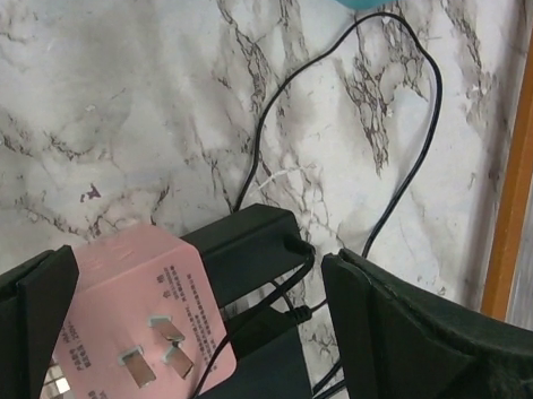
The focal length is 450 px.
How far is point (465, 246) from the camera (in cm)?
30.9
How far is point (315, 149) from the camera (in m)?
0.249
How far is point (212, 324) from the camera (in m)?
0.169
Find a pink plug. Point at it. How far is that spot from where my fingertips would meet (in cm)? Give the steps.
Where the fingertips would meet: at (198, 261), depth ≈ 14.9 cm
Pink plug: at (146, 324), depth ≈ 15.9 cm
Forward = object depth − fingertip depth = 15.9 − 14.9 = 1.0 cm
Right of the fingertips ≈ -1.9 cm
Down from the fingertips ≈ 2.4 cm
Straight-line distance = √(forward² + right² + down²) = √(1.0² + (-1.9)² + 2.4²) = 3.2 cm
